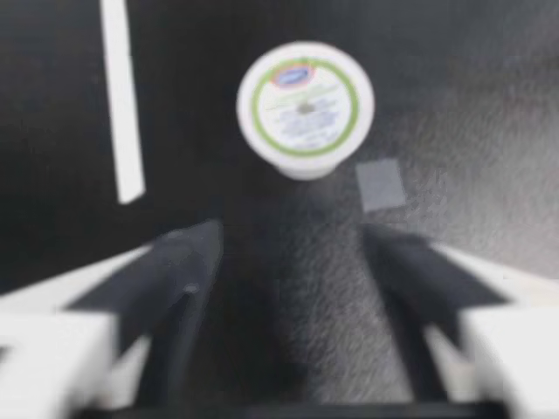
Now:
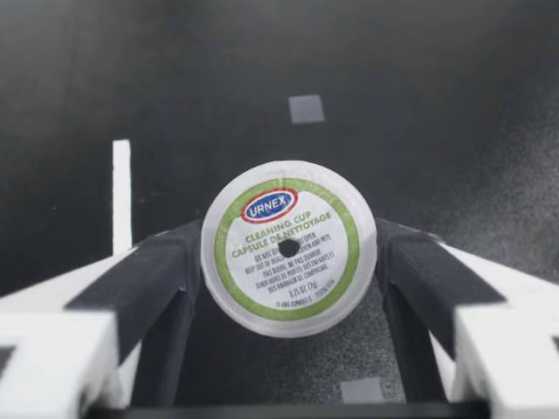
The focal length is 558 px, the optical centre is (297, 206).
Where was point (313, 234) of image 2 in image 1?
moved
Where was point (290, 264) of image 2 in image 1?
moved
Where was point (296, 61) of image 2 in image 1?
out of view
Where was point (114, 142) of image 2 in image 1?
out of view
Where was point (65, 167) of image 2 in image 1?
out of view
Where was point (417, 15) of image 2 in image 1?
out of view
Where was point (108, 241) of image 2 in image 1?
[96, 17]
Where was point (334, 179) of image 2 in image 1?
moved
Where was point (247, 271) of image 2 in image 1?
moved
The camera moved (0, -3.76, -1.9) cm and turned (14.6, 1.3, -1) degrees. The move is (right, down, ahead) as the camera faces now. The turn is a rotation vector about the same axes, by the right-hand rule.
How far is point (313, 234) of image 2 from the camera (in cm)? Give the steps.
Same point in image 1: it moved, so can't triangulate
Estimated depth ≈ 12.1 cm
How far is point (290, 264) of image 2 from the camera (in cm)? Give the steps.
Same point in image 1: it moved, so can't triangulate
Estimated depth ≈ 12.0 cm
